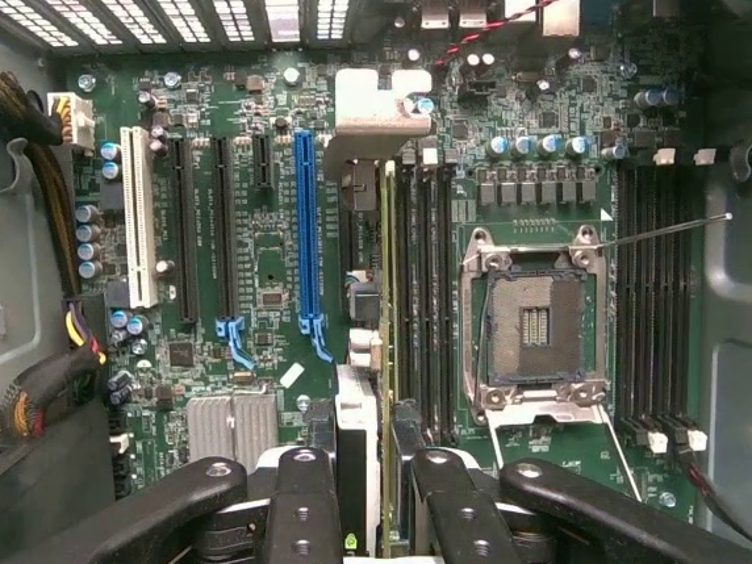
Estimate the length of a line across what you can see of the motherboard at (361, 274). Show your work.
True span ≈ 31.7 cm
Edge pixels: (84, 278), (699, 270)
Apparent span = sqrt((699 - 84)^2 + (278 - 270)^2) = 615 px
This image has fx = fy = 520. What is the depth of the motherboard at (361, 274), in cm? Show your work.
Depth = focal length * true span / apparent span = 520 * 31.7 / 615 = 26.8 cm
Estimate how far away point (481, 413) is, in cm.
27.2
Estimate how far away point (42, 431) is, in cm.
20.0
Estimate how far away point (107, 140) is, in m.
0.255
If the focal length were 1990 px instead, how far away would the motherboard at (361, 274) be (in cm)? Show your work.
Depth = focal length * true span / apparent span = 1990 * 31.7 / 615 = 102.6 cm
